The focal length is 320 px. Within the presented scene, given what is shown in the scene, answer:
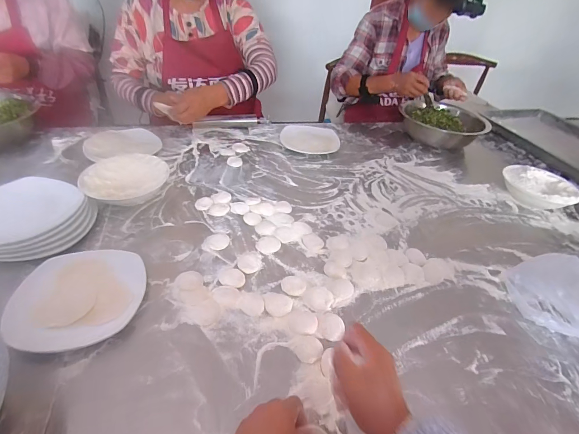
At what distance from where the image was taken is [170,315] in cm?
48.5

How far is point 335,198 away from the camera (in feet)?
2.512

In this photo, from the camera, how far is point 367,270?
586 mm

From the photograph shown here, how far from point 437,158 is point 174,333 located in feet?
2.883

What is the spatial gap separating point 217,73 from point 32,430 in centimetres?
96.3

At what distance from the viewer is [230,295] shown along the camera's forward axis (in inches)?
20.41

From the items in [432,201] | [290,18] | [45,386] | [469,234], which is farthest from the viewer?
[290,18]

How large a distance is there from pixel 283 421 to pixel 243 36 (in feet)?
3.211

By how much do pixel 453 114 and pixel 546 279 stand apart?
2.269ft

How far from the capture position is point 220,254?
59.0 centimetres

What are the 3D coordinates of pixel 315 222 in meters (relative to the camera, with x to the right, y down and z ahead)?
(0.056, 0.012, 0.686)

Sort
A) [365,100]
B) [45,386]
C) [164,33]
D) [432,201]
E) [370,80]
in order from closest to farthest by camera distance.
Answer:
[45,386], [432,201], [164,33], [370,80], [365,100]

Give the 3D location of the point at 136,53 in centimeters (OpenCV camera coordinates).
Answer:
(-46.7, -49.9, 97.3)

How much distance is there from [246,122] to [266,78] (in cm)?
15.3

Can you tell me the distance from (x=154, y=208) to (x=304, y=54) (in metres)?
1.716

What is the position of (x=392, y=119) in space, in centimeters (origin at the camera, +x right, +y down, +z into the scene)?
(38.3, -36.0, 118.2)

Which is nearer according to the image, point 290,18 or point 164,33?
point 164,33

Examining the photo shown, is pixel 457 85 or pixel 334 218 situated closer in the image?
pixel 334 218

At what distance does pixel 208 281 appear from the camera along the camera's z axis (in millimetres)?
538

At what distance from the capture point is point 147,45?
37.84 inches

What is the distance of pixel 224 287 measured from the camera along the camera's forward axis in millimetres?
530

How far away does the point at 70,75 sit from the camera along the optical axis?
1011 millimetres

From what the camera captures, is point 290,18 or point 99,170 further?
point 290,18
